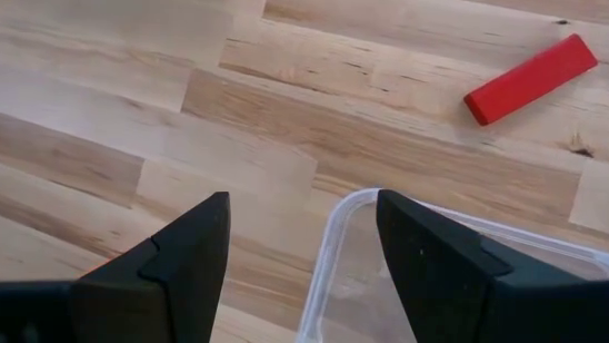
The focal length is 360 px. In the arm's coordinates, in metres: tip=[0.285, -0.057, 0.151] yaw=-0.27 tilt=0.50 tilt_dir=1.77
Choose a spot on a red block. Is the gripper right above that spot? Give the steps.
Red block: at (567, 59)
Going straight down, the gripper lands at: (342, 186)
Offset right in the image ≈ 0.147 m
Offset up in the image ≈ 0.083 m
Image right, in the arm's axes = (cos(yaw), sin(yaw)) = (cos(-0.27), sin(-0.27)) = (0.964, -0.267)
Image up, in the arm's axes = (-sin(yaw), cos(yaw)) = (0.267, 0.964)
Move = offset right × image right + offset up × image up = 0.147 × (0.964, -0.267) + 0.083 × (0.267, 0.964) = (0.164, 0.041) m
New position = tip + move = (0.285, -0.057) + (0.164, 0.041) = (0.449, -0.016) m
Distance to move = √(0.164² + 0.041²) = 0.169 m
Lined up (within 0.02 m)? 0.169 ≥ 0.02, so no
